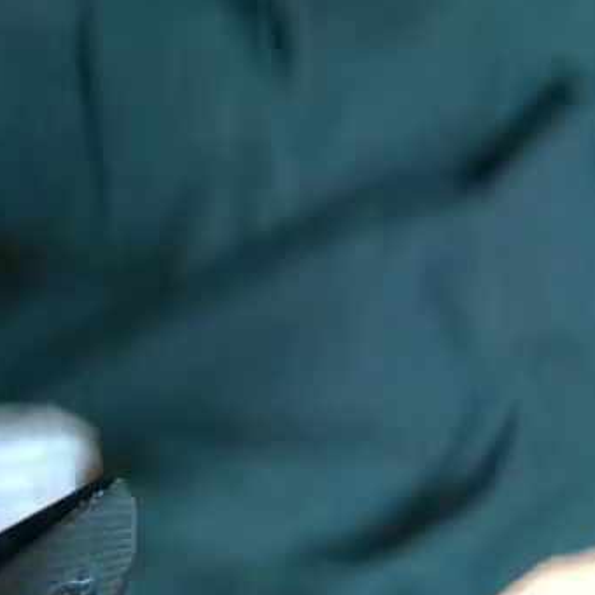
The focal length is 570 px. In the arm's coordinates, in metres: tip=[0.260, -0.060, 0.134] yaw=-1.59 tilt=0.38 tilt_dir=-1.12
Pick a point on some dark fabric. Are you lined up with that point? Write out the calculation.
Dark fabric: at (384, 256)
Where the gripper would land: (259, 296)
Error right in the image ≈ 0.052 m
Error up in the image ≈ 0.013 m
Image right, in the arm's axes = (cos(yaw), sin(yaw)) = (cos(-1.59), sin(-1.59)) = (-0.019, -1.000)
Image up, in the arm's axes = (-sin(yaw), cos(yaw)) = (1.000, -0.019)
Move = error right × image right + error up × image up = 0.052 × (-0.019, -1.000) + 0.013 × (1.000, -0.019) = (0.012, -0.052) m
New position = tip + move = (0.260, -0.060) + (0.012, -0.052) = (0.272, -0.112) m
Length of the move = √(0.012² + (-0.052)²) = 0.053 m
Lined up (within 0.02 m)? 0.053 ≥ 0.02, so no
